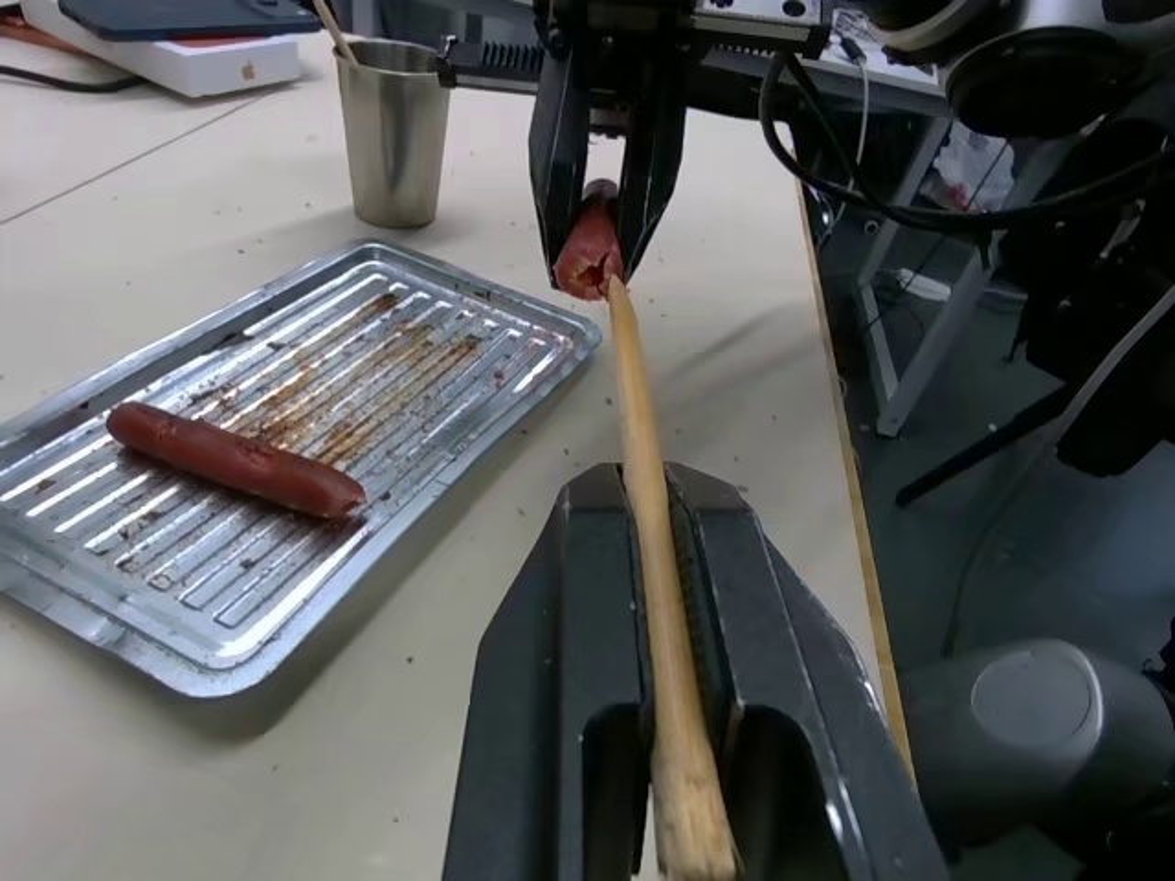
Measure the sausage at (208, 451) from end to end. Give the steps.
Actual span ≈ 9.2 cm
Edges: (109, 417), (361, 505)
Span in the image = √((361 − 109)² + (505 − 417)²) = 267 px
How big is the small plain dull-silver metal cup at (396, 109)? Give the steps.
Actual span ≈ 10.1 cm
Edges: (388, 41), (411, 225)
Span in the image = √((411 − 388)² + (225 − 41)²) = 185 px
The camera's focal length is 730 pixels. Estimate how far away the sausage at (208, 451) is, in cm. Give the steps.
Depth = focal length × actual span / span in the image = 730 × 9.2 / 267 = 25.2 cm
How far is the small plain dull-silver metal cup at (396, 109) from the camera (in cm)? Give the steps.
Depth = focal length × actual span / span in the image = 730 × 10.1 / 185 = 39.9 cm
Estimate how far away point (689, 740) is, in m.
0.063
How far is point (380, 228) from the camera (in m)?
0.423
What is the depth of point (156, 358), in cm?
27.9
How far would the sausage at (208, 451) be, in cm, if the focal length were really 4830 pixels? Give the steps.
Depth = focal length × actual span / span in the image = 4830 × 9.2 / 267 = 166.4 cm
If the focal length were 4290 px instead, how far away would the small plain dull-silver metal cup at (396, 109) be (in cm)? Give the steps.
Depth = focal length × actual span / span in the image = 4290 × 10.1 / 185 = 234.2 cm
